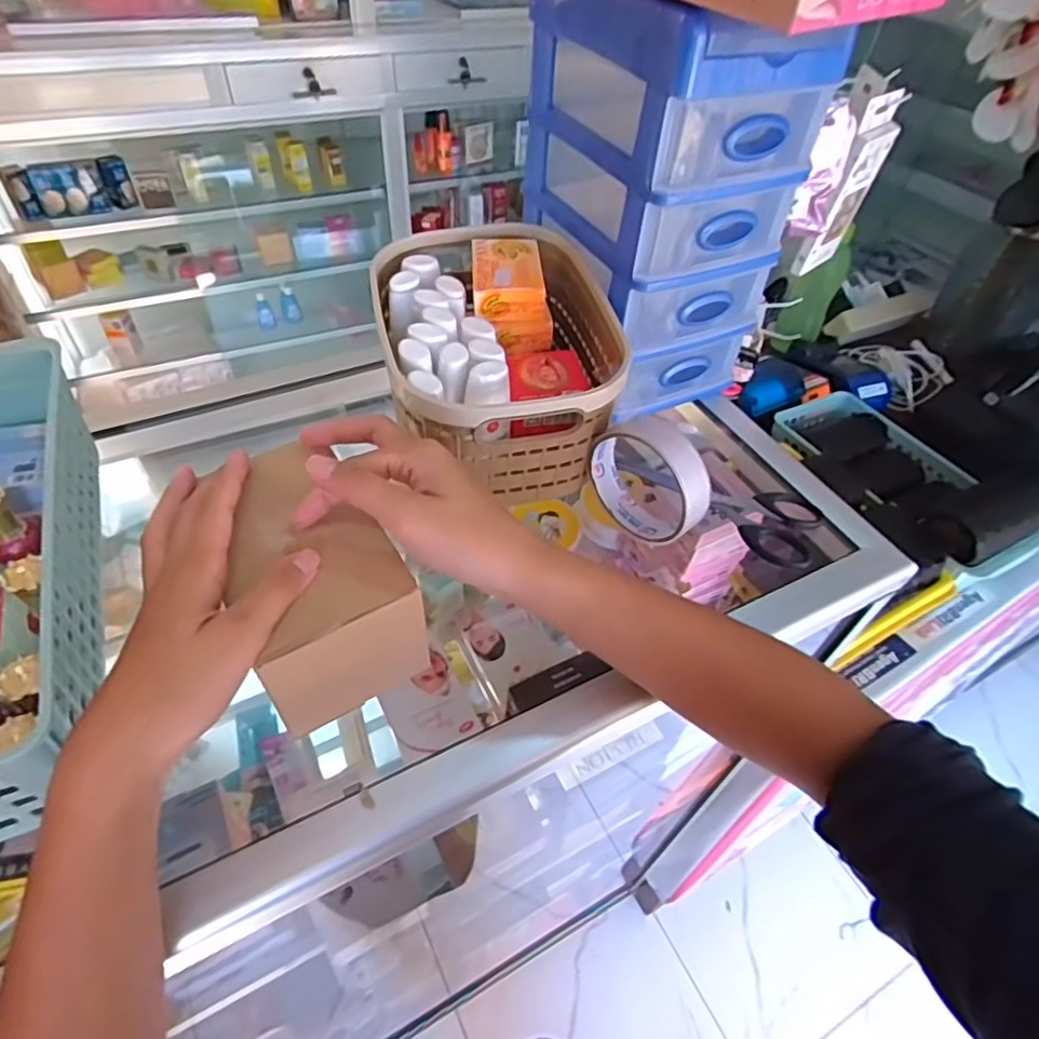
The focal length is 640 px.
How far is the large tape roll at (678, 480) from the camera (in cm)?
42.3
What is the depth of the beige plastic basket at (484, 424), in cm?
47.0
